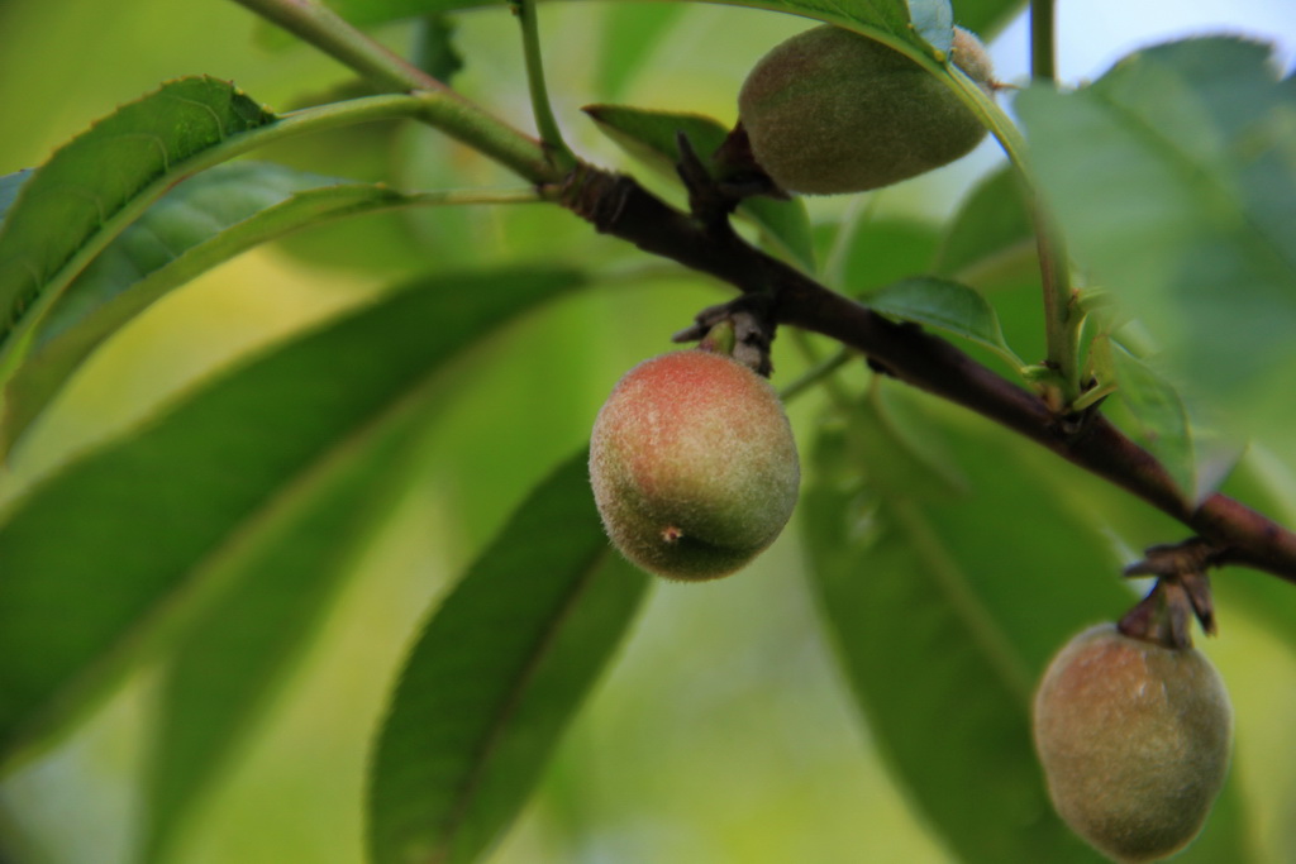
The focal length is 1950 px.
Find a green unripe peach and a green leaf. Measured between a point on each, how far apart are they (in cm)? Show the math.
Green unripe peach: at (857, 111), depth ≈ 22.8 cm
Green leaf: at (705, 142), depth ≈ 24.9 cm
Difference in the image plane ≈ 1.7 cm
Depth difference = 24.9 - 22.8 = 2.1 cm
Straight-line distance = √(difference in the image plane² + depth difference²) = √(1.7² + 2.1²) = 2.7 cm
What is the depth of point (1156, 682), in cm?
24.4
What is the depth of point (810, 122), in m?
0.23
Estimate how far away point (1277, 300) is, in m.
0.18
